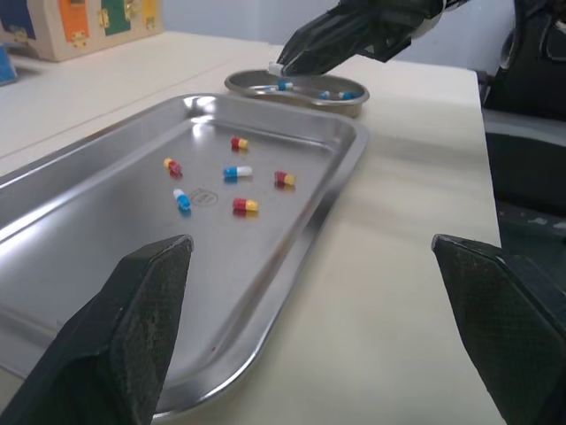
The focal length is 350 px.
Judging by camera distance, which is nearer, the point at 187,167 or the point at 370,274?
the point at 370,274

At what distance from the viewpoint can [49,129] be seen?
344 mm

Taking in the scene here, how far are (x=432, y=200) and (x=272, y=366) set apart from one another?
7.35 inches

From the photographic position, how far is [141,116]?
0.319m

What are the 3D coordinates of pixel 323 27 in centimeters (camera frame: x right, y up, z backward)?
(2.6, 12.8, -23.6)

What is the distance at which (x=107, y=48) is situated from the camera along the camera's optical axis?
0.608 metres

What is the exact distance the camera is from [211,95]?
372mm

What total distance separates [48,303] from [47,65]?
1.617ft

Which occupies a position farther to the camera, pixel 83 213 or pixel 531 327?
pixel 83 213

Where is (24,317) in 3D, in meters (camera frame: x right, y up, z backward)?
(-0.127, -0.050, -0.168)

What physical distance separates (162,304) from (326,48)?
8.34 inches

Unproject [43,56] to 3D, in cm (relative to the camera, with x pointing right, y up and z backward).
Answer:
(-37.2, 24.5, -53.1)

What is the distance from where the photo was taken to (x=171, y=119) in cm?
34.6

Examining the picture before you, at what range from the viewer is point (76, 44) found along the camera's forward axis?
1.804 ft

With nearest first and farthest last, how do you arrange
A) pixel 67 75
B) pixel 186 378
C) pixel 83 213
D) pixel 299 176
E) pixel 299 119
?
pixel 186 378
pixel 83 213
pixel 299 176
pixel 299 119
pixel 67 75

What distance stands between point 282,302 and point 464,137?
32.3cm

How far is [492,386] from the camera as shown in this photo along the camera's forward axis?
75mm

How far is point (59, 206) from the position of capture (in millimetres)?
243

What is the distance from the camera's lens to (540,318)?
0.204ft

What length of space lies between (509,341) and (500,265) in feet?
0.050

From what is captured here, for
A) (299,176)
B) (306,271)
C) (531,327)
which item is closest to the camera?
(531,327)

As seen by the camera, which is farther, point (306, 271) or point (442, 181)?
point (442, 181)

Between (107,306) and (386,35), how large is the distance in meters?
0.250
